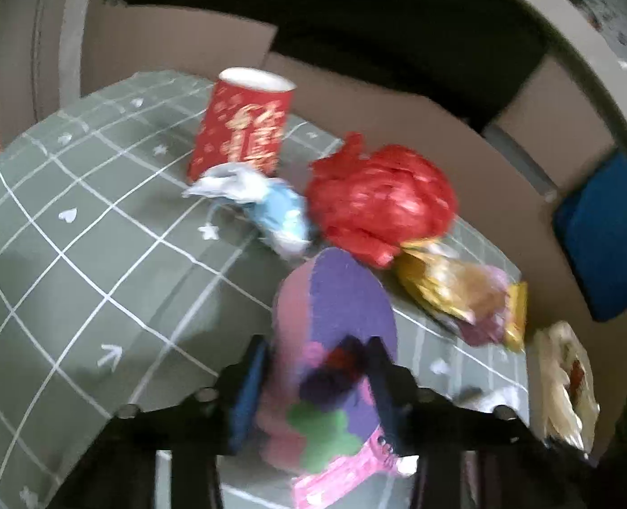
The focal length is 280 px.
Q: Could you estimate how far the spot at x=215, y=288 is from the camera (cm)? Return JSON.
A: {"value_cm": 14.4}
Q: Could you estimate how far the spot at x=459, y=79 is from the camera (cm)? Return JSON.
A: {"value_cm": 22.4}
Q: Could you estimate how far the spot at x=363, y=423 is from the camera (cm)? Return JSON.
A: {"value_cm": 9.6}
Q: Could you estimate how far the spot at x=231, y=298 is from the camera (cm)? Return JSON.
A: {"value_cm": 14.5}
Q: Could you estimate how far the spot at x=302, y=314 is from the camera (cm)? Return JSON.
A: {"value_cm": 10.1}
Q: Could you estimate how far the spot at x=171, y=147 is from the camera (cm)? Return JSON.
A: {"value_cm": 20.1}
